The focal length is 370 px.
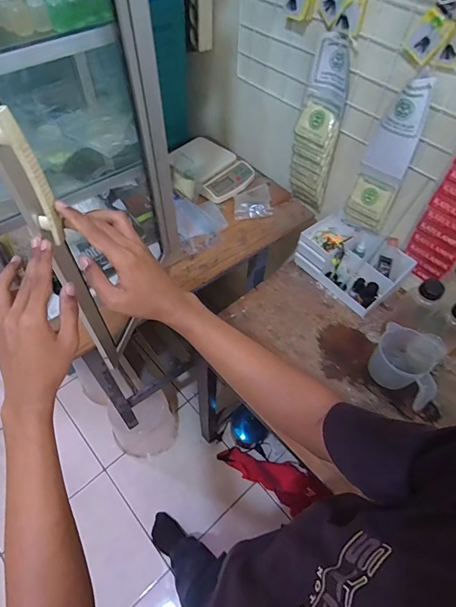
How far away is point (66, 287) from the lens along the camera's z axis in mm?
388

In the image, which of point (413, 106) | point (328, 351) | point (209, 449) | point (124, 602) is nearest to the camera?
point (413, 106)

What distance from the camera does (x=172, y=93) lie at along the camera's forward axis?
1.004 m

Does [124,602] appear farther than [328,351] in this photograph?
Yes

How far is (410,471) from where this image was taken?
0.959 ft

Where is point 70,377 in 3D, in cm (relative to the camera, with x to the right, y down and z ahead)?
(-62.4, 29.3, 143.0)

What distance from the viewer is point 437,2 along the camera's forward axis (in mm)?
567

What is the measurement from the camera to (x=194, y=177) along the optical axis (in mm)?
949

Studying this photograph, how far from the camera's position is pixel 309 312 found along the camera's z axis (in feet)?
2.903

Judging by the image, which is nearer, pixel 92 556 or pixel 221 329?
pixel 221 329

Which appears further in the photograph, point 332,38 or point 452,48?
point 332,38

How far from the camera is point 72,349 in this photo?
0.377 metres

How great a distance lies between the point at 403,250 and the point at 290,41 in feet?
1.670

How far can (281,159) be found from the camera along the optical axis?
3.203ft

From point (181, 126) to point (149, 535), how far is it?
1.301 meters

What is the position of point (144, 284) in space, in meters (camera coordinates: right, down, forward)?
(-0.089, -0.020, 0.388)

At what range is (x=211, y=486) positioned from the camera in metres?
1.317

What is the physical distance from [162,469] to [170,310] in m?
1.120

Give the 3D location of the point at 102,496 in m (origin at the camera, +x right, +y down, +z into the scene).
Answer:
(-0.442, 0.679, 1.277)

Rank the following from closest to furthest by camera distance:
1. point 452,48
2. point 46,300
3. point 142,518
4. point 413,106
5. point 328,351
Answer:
point 46,300 < point 452,48 < point 413,106 < point 328,351 < point 142,518

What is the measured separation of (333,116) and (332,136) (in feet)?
0.120

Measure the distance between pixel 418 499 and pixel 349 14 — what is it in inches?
29.64

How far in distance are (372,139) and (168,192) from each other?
433 millimetres
